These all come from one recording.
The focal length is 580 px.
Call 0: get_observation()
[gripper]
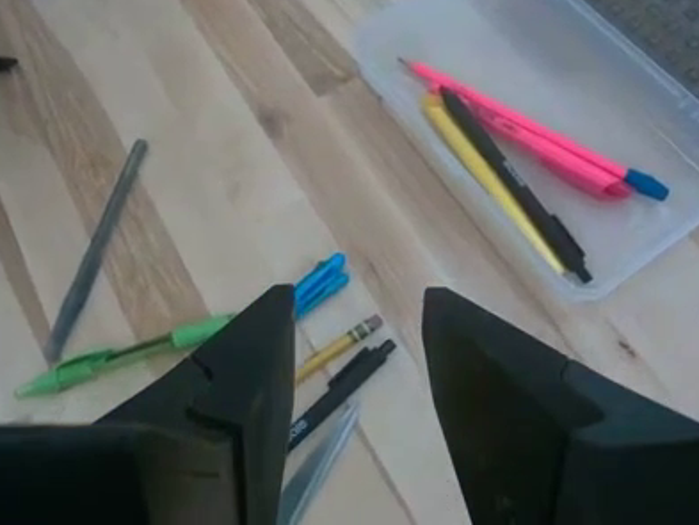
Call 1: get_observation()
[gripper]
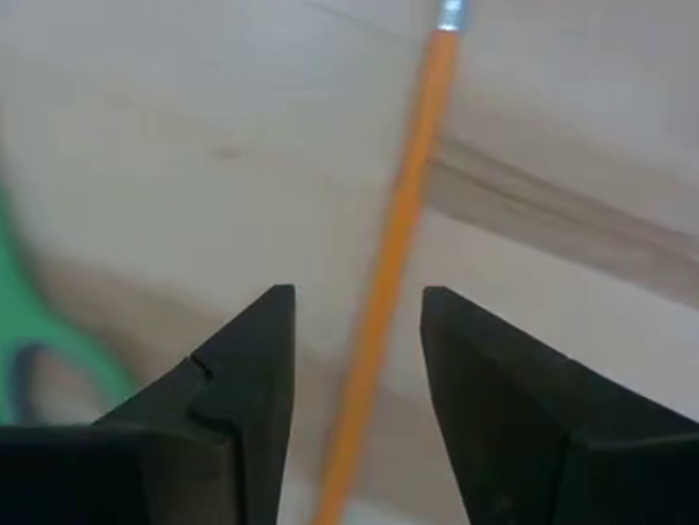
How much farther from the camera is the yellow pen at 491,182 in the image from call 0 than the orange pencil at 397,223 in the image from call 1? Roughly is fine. 17 cm
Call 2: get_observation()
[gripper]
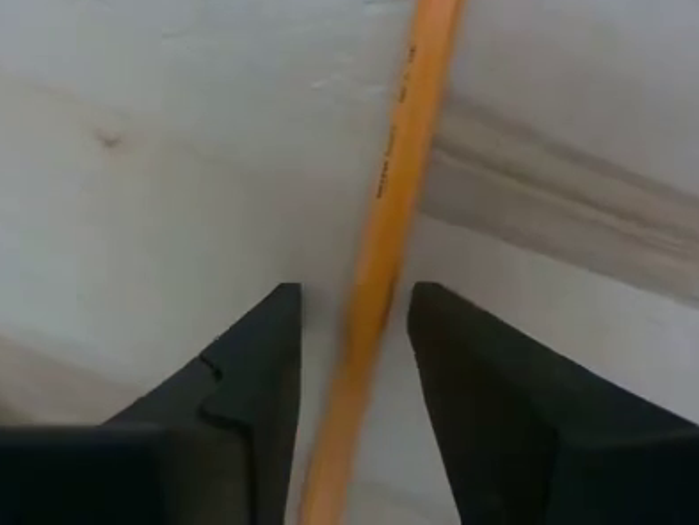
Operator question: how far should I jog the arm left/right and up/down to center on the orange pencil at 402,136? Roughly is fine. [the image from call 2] 1 cm to the right and 3 cm up
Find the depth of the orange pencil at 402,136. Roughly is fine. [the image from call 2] 10 cm
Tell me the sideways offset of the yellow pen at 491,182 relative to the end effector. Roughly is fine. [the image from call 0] 10 cm to the right
